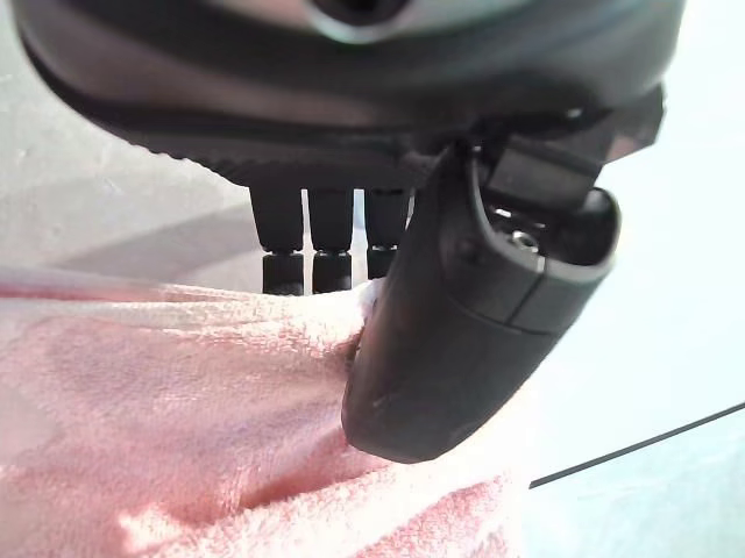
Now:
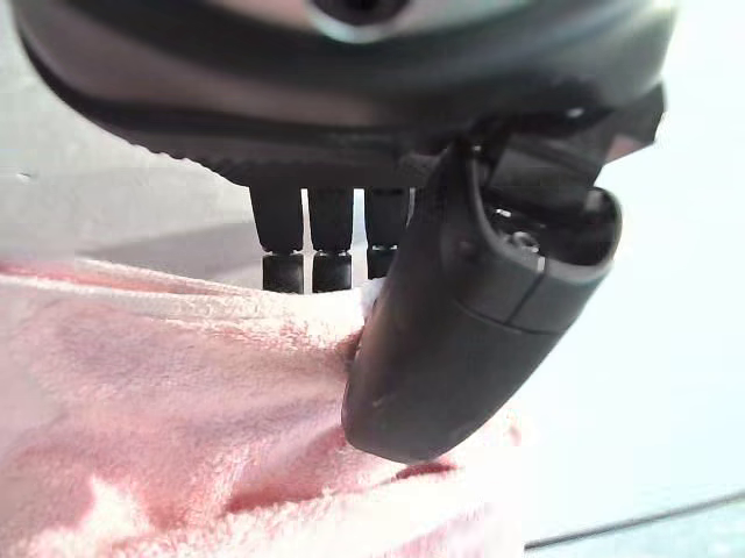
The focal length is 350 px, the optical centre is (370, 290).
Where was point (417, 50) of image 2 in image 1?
on the gripper
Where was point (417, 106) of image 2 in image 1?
on the gripper
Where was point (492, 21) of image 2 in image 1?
on the gripper
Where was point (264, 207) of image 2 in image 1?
on the gripper
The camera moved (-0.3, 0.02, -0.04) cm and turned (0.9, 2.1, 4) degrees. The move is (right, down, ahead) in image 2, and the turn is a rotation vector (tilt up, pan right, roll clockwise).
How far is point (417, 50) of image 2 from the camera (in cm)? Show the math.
In image 1: it moves with the camera, so can't triangulate
Depth by eye ≈ 4.1 cm
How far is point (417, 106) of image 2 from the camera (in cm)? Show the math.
In image 1: it moves with the camera, so can't triangulate
Depth by eye ≈ 4.6 cm
